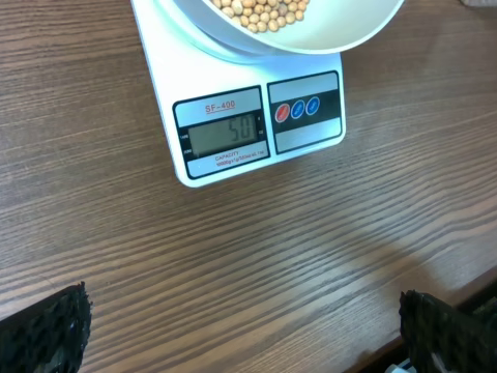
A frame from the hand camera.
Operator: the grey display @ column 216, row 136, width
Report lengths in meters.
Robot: 0.020 meters
